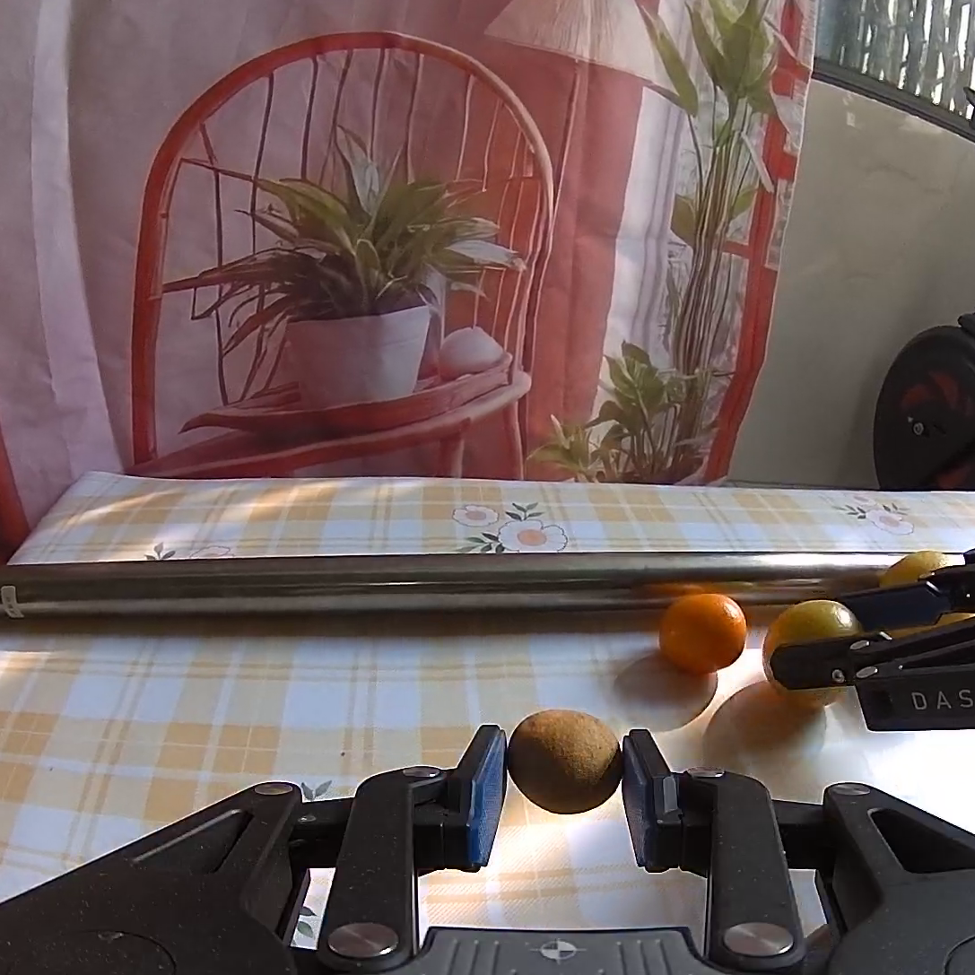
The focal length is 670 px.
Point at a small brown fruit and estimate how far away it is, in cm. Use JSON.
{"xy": [564, 760], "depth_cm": 14.3}
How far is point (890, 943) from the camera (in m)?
0.056
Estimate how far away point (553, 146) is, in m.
0.558
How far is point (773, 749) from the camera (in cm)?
26.3
